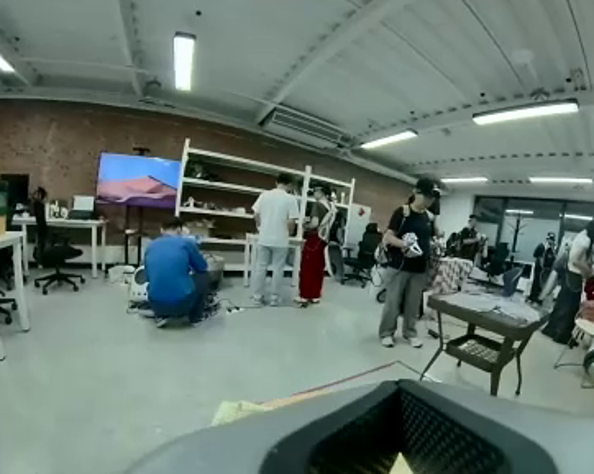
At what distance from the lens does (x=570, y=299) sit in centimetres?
160.6

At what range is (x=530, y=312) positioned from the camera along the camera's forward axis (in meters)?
0.98

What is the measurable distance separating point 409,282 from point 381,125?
3173mm

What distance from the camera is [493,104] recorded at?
2.28 metres

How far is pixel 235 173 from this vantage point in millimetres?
4589

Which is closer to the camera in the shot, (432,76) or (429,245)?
(429,245)

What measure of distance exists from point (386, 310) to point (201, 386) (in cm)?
156.6

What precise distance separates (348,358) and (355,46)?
9.925 feet

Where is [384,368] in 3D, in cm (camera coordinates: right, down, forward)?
(61.1, 100.5, 163.8)

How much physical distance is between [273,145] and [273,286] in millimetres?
2946

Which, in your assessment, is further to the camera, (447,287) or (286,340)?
(447,287)

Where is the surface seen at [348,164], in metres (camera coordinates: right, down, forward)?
(1.090, -1.639, 5.446)

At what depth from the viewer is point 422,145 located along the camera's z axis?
14.186 ft

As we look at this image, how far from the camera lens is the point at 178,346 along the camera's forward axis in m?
1.88

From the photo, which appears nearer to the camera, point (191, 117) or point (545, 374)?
point (545, 374)

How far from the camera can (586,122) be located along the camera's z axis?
5.181 feet

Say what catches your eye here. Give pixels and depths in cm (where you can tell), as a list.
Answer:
- brick wall [31, 141]
- screen [137, 182]
- small dark table [484, 325]: 95.4 cm

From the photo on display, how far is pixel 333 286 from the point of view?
4233 mm
